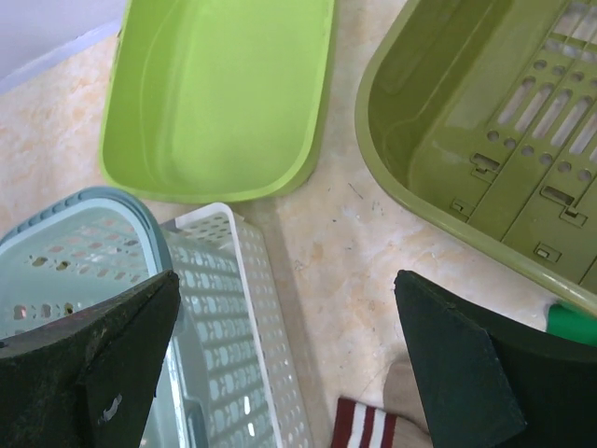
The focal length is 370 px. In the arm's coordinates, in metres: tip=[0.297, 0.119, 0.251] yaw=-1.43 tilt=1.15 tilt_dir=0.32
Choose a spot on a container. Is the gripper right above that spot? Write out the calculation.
Container: pixel (478, 107)
Spot straight below the gripper: (381, 301)
Gap right in the picture ~ 0.105 m
Gap up in the picture ~ 0.177 m
Picture right, in the arm's axes = (cos(yaw), sin(yaw)) = (cos(-1.43), sin(-1.43)) = (0.140, -0.990)
Picture up, in the arm's axes = (-sin(yaw), cos(yaw)) = (0.990, 0.140)
Move = gap right * picture right + gap up * picture up = 0.105 * (0.140, -0.990) + 0.177 * (0.990, 0.140) = (0.190, -0.079) m
Target = tip + move = (0.297, 0.119) + (0.190, -0.079) = (0.487, 0.040) m
Length of the move = sqrt(0.190**2 + (-0.079)**2) = 0.206 m
Lined up (within 0.02 m)? 0.206 >= 0.02, so no
